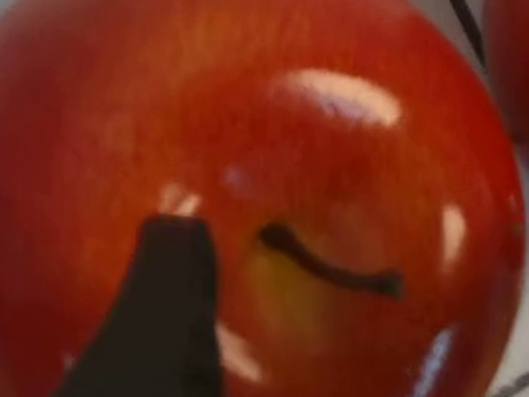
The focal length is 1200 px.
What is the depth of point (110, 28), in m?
0.141
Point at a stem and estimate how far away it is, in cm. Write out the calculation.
Position in the image: (384, 282)
Edges: (259, 234), (402, 293)
Apparent span = sqrt((402 - 259)^2 + (293 - 234)^2) = 155 px
Physical span: about 1.8 cm
Distance = focal length * physical span / apparent span = 1200 * 1.8 / 155 = 13.9 cm
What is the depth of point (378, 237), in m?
0.137
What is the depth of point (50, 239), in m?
0.134
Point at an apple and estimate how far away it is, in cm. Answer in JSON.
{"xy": [235, 80], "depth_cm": 13.6}
